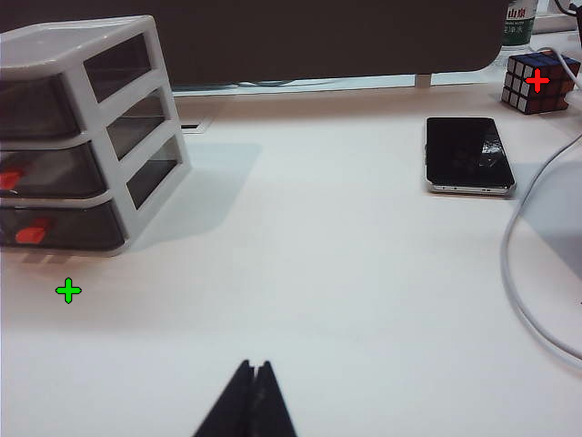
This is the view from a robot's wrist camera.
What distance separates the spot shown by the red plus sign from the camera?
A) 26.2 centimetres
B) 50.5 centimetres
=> B) 50.5 centimetres
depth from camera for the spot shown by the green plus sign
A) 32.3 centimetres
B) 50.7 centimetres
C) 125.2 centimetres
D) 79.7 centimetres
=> A) 32.3 centimetres
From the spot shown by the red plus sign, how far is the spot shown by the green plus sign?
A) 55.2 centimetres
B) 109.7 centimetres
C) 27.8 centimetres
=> A) 55.2 centimetres
